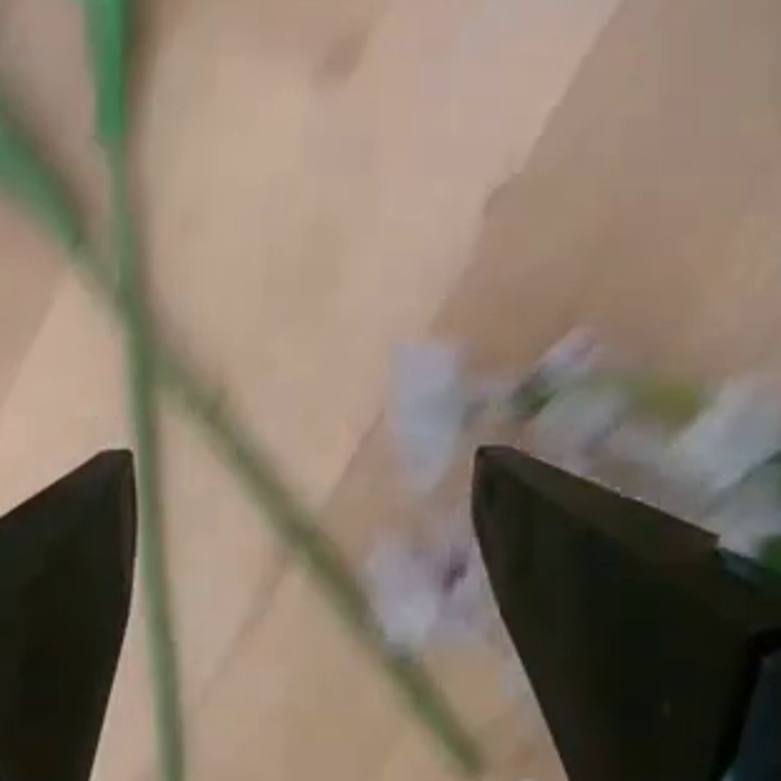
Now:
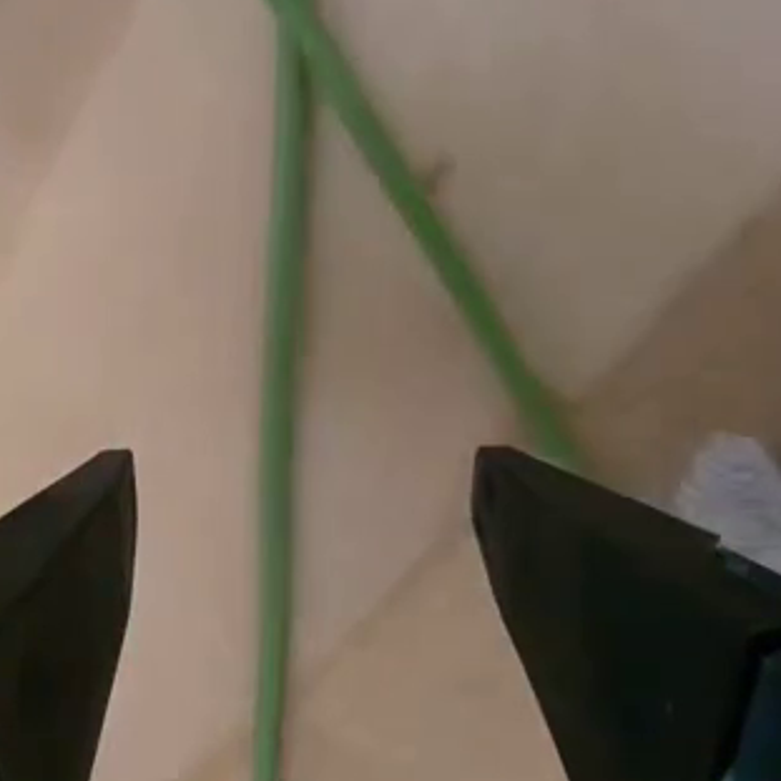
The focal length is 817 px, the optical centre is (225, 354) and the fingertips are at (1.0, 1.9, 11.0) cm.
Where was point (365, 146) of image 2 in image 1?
[181, 388]
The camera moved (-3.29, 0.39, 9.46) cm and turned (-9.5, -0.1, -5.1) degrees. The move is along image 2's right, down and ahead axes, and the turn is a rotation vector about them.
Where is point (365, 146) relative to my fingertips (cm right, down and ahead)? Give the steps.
Match in image 1: (181, 388)
Lens distortion: small
With the camera's turn undone = (181, 388) rotated by (9.5, 0.1, 5.1) degrees = (185, 248)
Shift in x = 185 − 365 = -180 px
Pixels from centre = 185 − 225 = -40 px
Depth = (focal length × move right − pixels from centre × move ahead) ÷ shift = (817 × (-3.29) − (-40) × 9.46) ÷ (-180) = (-2687.93 − (-378.4)) ÷ (-180) = -2309.53 ÷ (-180) = 12.8 cm
Right of the camera = (x − centre x) × depth ÷ focal length = (365 − 225) × 12.8 ÷ 817 = 2.2 cm
Down from the camera = (y − centre y) × depth ÷ focal length = (146 − 354) × 12.8 ÷ 817 = -3.3 cm
Offset = (right, down, depth) − fingertips = (2.2, -3.3, 12.8) − (1.0, 1.9, 11.0) = (1.2, -5.2, 1.8) cm
Is that point where the fingertips would close? no
